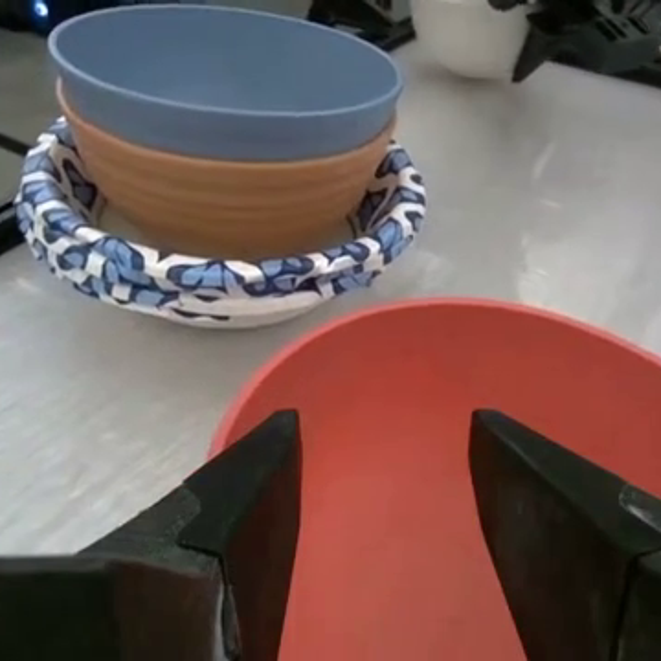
**Question:** How far does the hand have to reach forward to get level with the blue bowl seen at (224, 74), in centimetres?
**Answer:** About 25.4 cm

**Question:** Before grasping the blue bowl seen at (224, 74), what lateral and vertical alignment move is needed, in centimetres?
**Answer:** Left by 6.8 cm, up by 7.7 cm

